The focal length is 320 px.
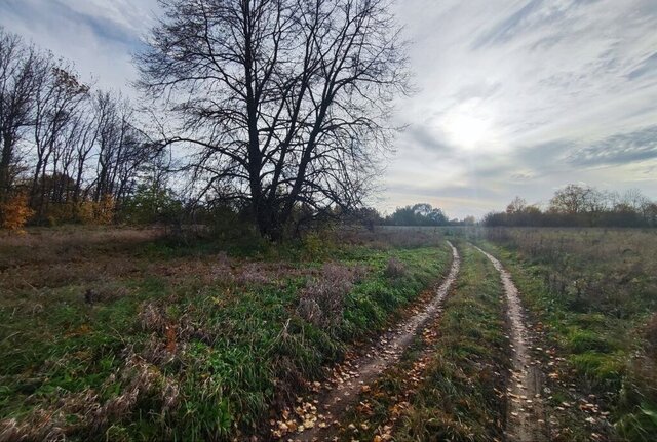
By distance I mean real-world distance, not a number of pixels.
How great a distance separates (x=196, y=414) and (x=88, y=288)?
4957 millimetres

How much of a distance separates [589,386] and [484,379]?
5.79ft

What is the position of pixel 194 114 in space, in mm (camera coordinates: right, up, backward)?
(-6536, 5209, -15719)

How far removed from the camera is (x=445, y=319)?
8.64 m

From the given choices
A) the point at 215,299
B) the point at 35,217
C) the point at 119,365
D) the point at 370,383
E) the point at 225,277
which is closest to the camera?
the point at 119,365

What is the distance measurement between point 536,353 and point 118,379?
774 cm

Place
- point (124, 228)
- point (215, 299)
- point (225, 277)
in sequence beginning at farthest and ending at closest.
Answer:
point (124, 228) → point (225, 277) → point (215, 299)

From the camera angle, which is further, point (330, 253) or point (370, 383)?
point (330, 253)

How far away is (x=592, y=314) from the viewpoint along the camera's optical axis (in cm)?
859

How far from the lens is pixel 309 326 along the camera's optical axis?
6621 millimetres

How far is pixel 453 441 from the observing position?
4.09 meters

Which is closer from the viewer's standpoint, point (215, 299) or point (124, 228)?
point (215, 299)

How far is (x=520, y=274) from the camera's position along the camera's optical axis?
51.8 feet

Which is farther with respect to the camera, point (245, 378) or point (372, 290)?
point (372, 290)

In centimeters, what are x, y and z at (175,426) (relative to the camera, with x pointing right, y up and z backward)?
(-184, -246, -386)

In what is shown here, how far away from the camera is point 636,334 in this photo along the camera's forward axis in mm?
6953

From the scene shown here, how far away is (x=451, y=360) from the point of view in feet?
20.1

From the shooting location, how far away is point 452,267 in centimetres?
1906

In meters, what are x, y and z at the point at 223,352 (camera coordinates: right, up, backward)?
(-1.73, -2.16, -5.30)

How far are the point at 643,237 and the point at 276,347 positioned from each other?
30558 mm

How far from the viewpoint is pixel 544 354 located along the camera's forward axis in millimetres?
6848

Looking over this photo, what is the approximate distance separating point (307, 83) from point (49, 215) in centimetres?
3448

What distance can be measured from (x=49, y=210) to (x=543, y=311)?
46.0m
